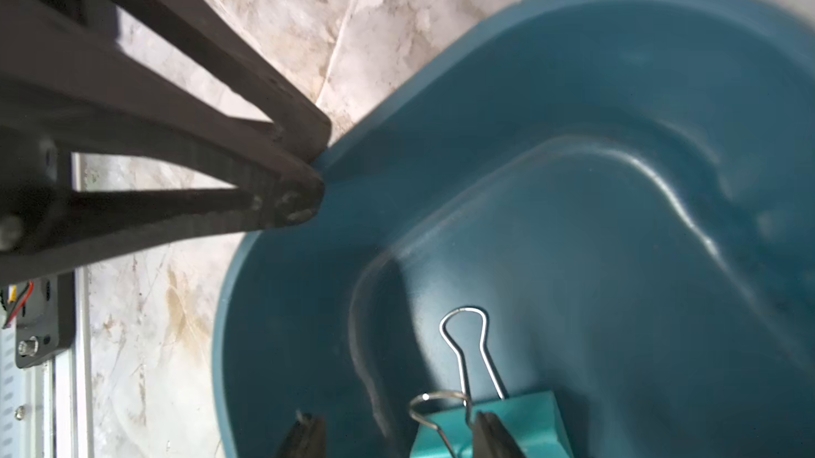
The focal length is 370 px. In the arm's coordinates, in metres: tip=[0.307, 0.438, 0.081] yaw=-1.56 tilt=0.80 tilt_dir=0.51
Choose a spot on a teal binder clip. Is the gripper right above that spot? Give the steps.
Teal binder clip: at (441, 453)
Going straight down, the gripper lands at: (462, 392)
Gap right in the image ~ -0.002 m
Gap up in the image ~ -0.015 m
Image right, in the arm's axes = (cos(yaw), sin(yaw)) = (cos(-1.56), sin(-1.56)) = (0.011, -1.000)
Image up, in the arm's axes = (-sin(yaw), cos(yaw)) = (1.000, 0.011)
Move = gap right * image right + gap up * image up = -0.002 * (0.011, -1.000) + (-0.015) * (1.000, 0.011) = (-0.015, 0.002) m
Goal = tip + move = (0.307, 0.438) + (-0.015, 0.002) = (0.292, 0.440) m
Length of the move = sqrt((-0.015)**2 + 0.002**2) = 0.015 m
Lined up (within 0.02 m)? 0.015 < 0.02, so yes
